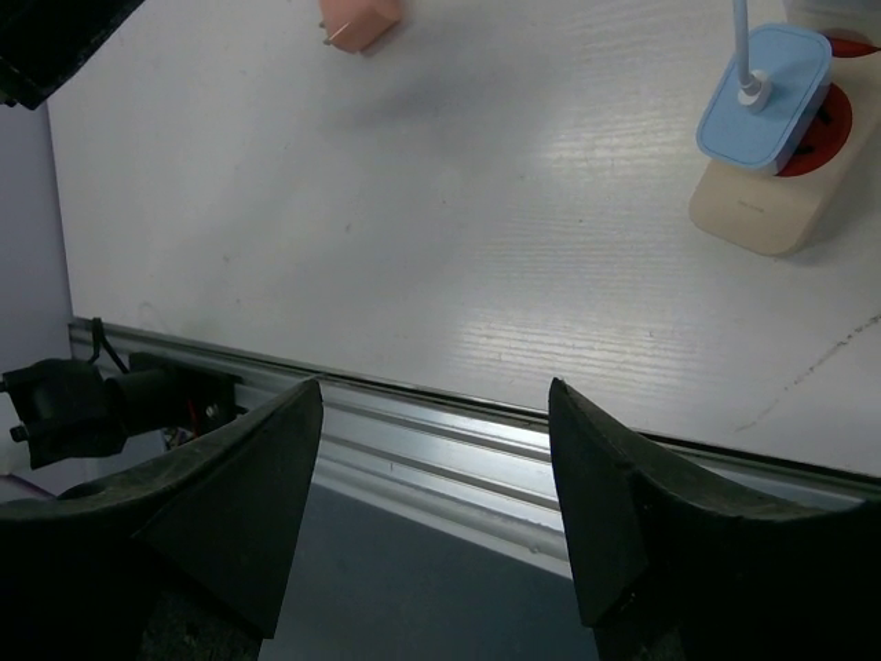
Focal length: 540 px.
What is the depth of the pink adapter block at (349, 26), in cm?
36.0
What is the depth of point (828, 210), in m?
0.228
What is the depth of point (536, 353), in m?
0.322
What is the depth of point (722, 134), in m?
0.180
